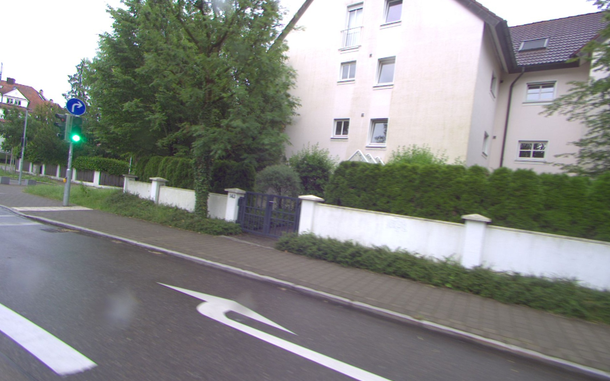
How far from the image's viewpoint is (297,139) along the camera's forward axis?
1772cm

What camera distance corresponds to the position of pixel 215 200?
10.6 m

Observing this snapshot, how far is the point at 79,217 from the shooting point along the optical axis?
9888mm

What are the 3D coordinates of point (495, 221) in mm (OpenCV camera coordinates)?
(3988, 637, 6910)

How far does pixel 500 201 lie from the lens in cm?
691

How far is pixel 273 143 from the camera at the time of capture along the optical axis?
8.51 metres

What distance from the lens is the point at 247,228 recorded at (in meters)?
10.1

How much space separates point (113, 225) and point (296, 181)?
19.6 ft

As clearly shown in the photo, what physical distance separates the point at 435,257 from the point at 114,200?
1224 cm

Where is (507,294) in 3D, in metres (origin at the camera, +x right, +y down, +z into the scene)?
(3.54, 1.75, 5.73)

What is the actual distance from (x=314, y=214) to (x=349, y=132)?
803 centimetres

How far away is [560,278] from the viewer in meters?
6.04

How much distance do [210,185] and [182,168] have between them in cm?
188

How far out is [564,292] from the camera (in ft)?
18.1

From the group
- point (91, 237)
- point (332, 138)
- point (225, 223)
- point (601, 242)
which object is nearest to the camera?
point (601, 242)

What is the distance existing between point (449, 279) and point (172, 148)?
527 inches

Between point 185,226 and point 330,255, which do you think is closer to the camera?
point 330,255

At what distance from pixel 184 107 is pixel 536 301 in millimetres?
14541

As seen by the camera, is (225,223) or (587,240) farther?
(225,223)

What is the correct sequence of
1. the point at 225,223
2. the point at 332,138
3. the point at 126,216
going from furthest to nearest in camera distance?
the point at 332,138, the point at 126,216, the point at 225,223

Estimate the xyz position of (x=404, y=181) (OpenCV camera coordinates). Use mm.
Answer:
(2396, -214, 7965)

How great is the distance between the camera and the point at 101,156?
33.6m

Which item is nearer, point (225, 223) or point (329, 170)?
point (225, 223)
